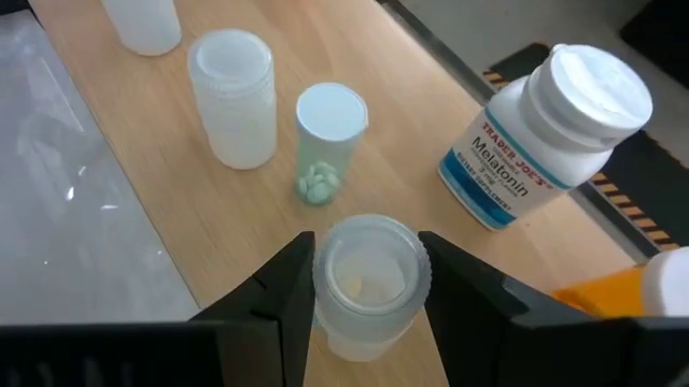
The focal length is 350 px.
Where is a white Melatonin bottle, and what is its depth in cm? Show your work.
Position in the image: (544, 128)
Edges: (506, 86), (584, 181)
Size in the image = √((584 - 506)² + (181 - 86)²) = 123 px
Real size ≈ 4.7 cm
Depth = focal length × real size / size in the image = 350 × 4.7 / 123 = 13.4 cm
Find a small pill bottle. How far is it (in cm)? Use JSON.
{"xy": [326, 140], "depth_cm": 12.0}
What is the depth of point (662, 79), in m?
1.859
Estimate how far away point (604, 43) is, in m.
1.921
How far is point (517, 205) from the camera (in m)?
0.157
